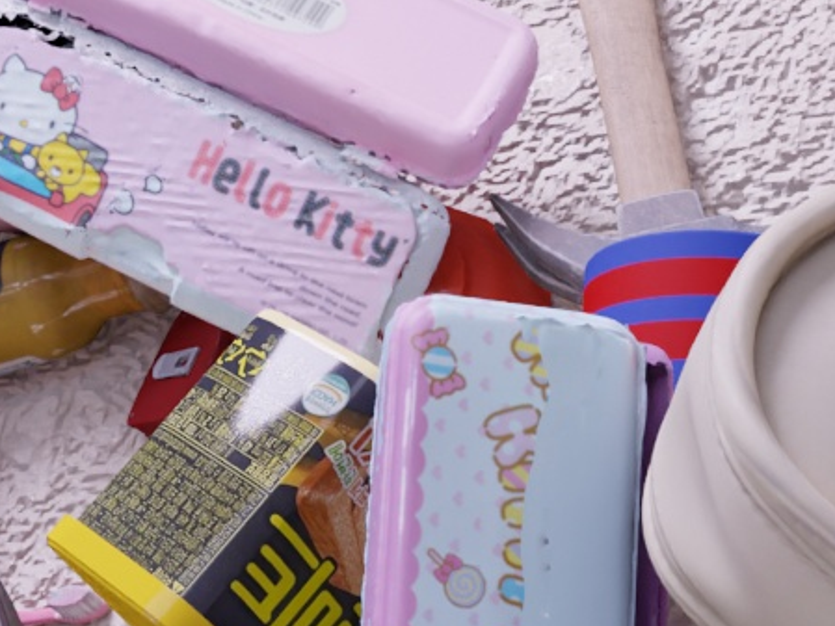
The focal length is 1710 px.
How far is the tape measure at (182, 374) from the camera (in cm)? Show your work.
Endpoints: (214, 326), (128, 426)
Actual size ~ 5.2 cm
Apparent size = sqrt((214 - 128)**2 + (426 - 326)**2) = 132 px
Distance = focal length * actual size / apparent size = 1710 * 5.2 / 132 = 67.4 cm
